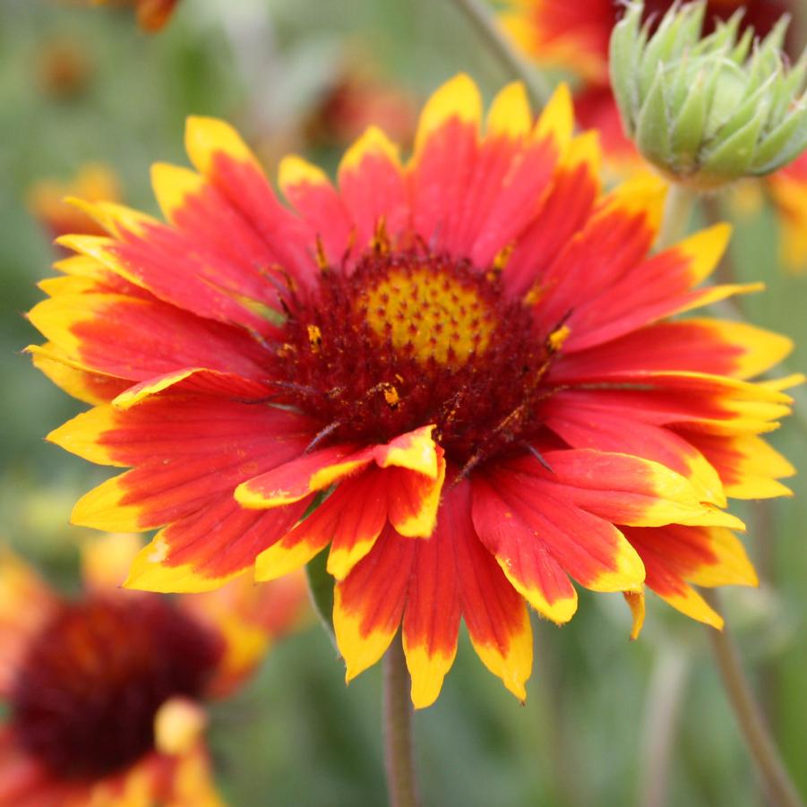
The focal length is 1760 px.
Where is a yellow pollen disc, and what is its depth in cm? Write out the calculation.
Location: (430, 314)
Opposite edges: (367, 294), (490, 335)
Size in the image = √((490 − 367)² + (335 − 294)²) = 130 px
Actual size ≈ 1.3 cm
Depth = focal length × actual size / size in the image = 1760 × 1.3 / 130 = 17.6 cm
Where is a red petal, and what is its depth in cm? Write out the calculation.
Location: (373, 602)
Opposite edges: (346, 677), (396, 534)
Size in the image = √((396 − 346)² + (677 − 534)²) = 151 px
Actual size ≈ 1.3 cm
Depth = focal length × actual size / size in the image = 1760 × 1.3 / 151 = 15.2 cm
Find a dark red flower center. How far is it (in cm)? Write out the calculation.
Location: (416, 356)
Opposite edges: (287, 334), (543, 374)
Size in the image = √((543 − 287)² + (374 − 334)²) = 259 px
Actual size ≈ 2.6 cm
Depth = focal length × actual size / size in the image = 1760 × 2.6 / 259 = 17.7 cm
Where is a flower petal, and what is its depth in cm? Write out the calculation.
Location: (679, 351)
Opposite edges: (553, 365), (792, 342)
Size in the image = √((792 − 553)² + (365 − 342)²) = 240 px
Actual size ≈ 2.5 cm
Depth = focal length × actual size / size in the image = 1760 × 2.5 / 240 = 18.3 cm
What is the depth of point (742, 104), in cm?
17.4
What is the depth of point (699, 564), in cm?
16.3
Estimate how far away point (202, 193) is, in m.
0.188
